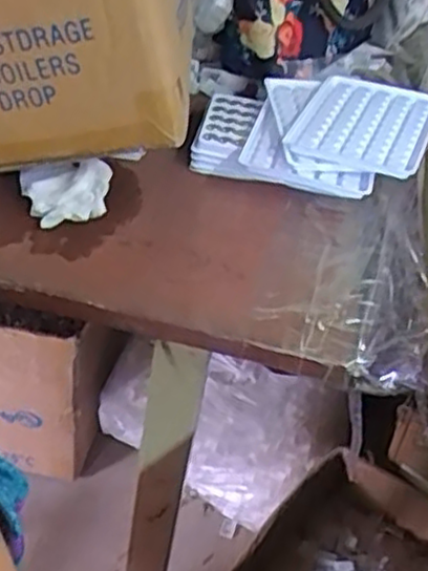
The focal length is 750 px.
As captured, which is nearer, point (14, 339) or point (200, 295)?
point (200, 295)

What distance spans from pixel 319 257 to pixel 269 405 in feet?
2.070

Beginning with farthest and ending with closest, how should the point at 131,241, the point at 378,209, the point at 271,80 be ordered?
the point at 271,80, the point at 378,209, the point at 131,241

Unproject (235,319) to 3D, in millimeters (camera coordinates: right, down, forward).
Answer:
(12, 20, 436)

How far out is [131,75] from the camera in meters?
0.414

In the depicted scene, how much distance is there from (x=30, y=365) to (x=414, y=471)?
1.822ft

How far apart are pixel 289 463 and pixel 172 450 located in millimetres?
532

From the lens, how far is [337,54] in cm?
67.5

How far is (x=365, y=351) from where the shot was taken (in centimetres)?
43.4

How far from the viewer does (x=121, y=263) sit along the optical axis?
46.9 centimetres

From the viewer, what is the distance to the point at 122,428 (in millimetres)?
1062

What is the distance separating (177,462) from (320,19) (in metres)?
0.398

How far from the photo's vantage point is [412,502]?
1067 millimetres

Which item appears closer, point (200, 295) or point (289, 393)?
point (200, 295)

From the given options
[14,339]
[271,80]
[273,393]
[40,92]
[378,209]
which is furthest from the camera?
[273,393]

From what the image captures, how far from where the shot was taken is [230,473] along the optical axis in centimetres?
110.5

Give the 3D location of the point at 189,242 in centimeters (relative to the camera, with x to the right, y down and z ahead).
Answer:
(-1.6, -2.8, 49.2)

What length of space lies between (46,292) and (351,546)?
76.3cm

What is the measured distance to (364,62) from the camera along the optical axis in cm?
69.7

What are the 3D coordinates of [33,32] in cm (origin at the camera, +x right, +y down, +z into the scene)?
(-9.7, -13.6, 39.6)

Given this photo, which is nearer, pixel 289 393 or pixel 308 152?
pixel 308 152

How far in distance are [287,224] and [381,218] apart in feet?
0.226

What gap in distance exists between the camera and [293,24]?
62.5 centimetres
